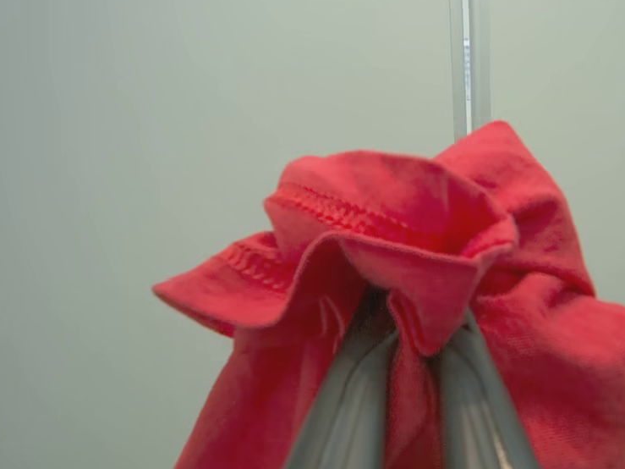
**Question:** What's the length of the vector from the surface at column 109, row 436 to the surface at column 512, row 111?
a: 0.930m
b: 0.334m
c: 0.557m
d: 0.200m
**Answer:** a

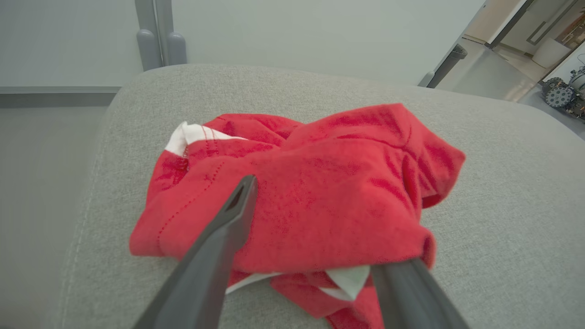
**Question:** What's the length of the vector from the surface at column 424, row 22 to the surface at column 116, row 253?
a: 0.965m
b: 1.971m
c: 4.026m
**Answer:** a

